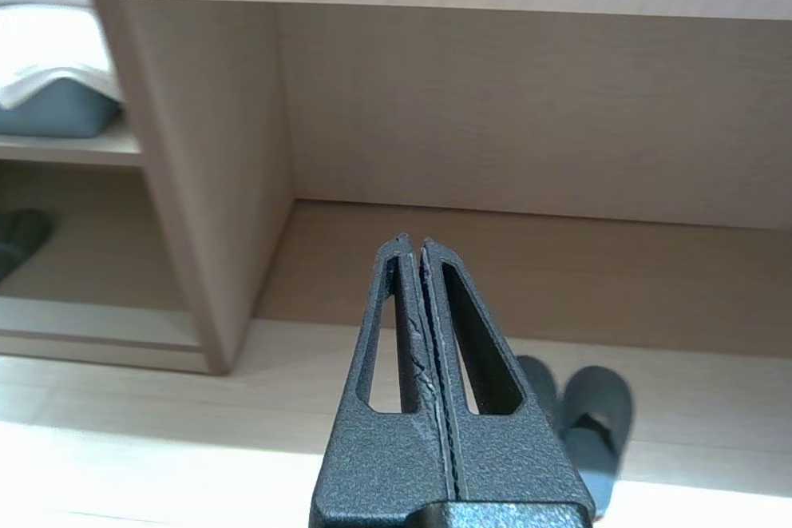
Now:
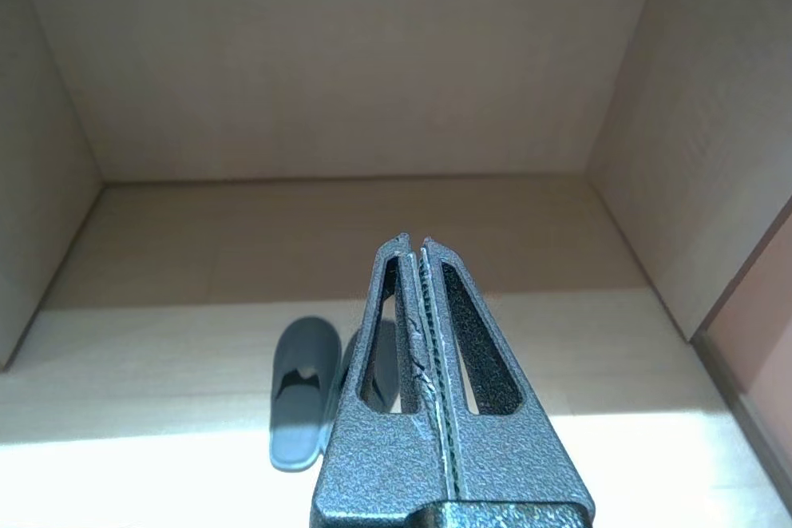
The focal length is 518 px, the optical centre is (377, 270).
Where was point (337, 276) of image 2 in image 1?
[540, 315]
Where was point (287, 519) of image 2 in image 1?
out of view
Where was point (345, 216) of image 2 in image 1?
[537, 253]
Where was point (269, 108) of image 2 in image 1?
[474, 141]
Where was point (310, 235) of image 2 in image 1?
[504, 270]
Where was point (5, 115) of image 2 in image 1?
[255, 132]
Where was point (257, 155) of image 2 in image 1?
[449, 185]
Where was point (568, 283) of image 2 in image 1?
out of view
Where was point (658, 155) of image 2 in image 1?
out of view
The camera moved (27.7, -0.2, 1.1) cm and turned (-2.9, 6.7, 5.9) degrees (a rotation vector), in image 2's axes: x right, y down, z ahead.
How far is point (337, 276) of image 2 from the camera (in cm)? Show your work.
In image 1: (540, 315)
Lens distortion: small
Without the rotation = (540, 315) rotated by (2.9, -6.7, -5.9) degrees = (478, 274)
Parallax in x = 478 - 337 = 141 px
Pixels from centre = 478 - 377 = 101 px
Depth = (focal length × move right - pixels from centre × move ahead) / parallax = (518 × 27.7 - 101 × 1.1) / 141 = (14348.6 - 111.1) / 141 = 14237.5 / 141 = 101.0 cm
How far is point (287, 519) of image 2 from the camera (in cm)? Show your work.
In image 1: out of view, so can't triangulate
Depth ≈ 69.5 cm
